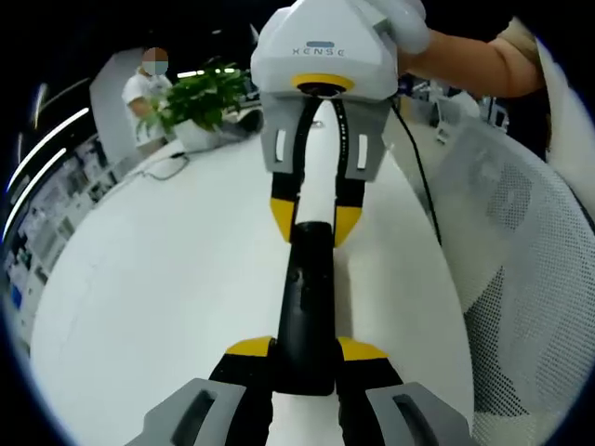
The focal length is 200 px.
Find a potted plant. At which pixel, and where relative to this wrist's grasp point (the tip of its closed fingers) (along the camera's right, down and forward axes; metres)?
(200,103), offset (-0.317, -0.455, 0.294)

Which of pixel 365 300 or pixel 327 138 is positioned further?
pixel 327 138

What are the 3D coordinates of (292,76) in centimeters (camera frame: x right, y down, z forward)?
(-0.7, -7.4, 6.7)

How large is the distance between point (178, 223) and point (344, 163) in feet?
0.95

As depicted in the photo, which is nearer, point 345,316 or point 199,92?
point 345,316

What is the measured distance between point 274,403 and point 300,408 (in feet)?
0.07

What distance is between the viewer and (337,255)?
0.695 ft

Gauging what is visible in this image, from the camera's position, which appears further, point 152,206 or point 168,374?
point 152,206

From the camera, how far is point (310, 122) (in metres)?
0.13

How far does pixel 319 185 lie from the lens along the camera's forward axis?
314 millimetres

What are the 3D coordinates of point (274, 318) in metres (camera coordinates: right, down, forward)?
(-0.030, 0.072, 0.168)

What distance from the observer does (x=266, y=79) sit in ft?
0.24

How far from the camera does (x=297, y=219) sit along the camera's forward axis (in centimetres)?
25.8

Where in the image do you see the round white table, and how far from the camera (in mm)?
(166, 307), 177 mm

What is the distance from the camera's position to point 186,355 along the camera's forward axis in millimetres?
140

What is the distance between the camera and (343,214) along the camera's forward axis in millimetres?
159

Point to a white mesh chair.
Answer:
(521, 279)

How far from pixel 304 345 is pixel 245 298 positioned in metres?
0.10

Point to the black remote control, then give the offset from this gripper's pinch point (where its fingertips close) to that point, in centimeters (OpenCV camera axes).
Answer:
[307,297], offset (0.2, -1.0, 0.6)

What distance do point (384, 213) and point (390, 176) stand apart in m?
0.12

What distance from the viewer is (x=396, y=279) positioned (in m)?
0.18
